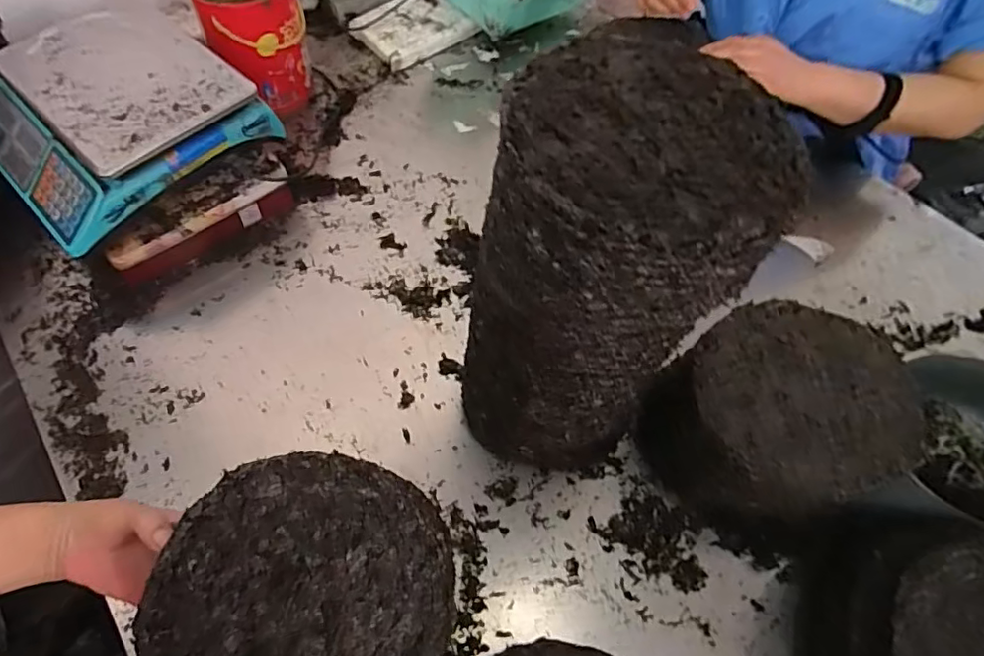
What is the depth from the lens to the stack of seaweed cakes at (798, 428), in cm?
58.2
